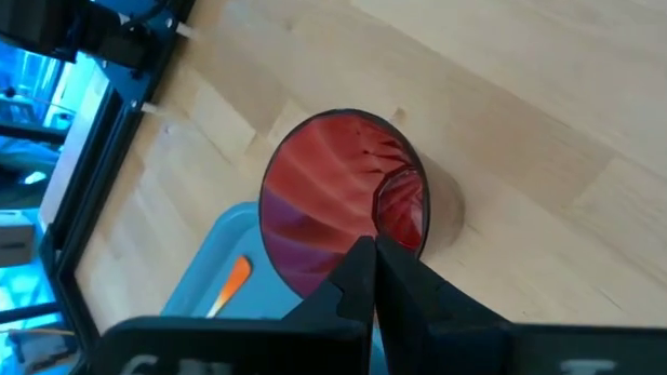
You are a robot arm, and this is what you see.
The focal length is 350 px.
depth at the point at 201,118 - 42cm
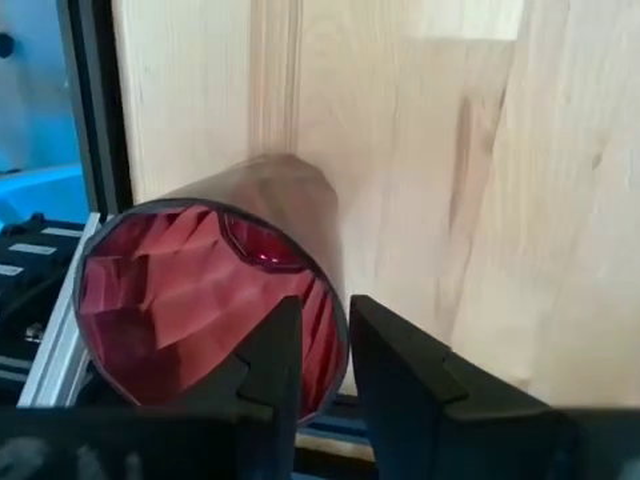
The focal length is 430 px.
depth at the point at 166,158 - 24cm
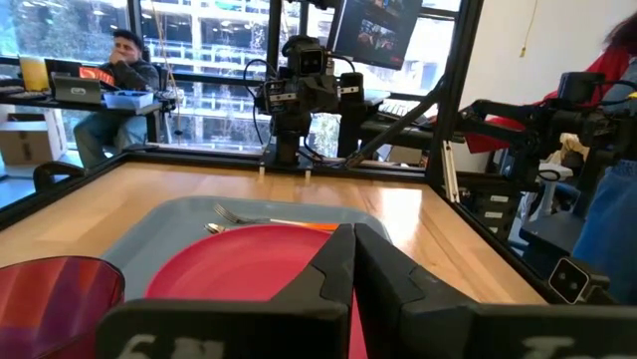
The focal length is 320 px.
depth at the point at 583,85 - 69cm
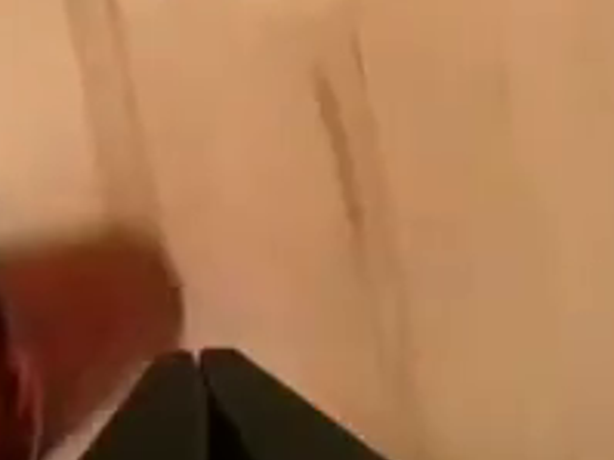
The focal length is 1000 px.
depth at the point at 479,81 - 35cm
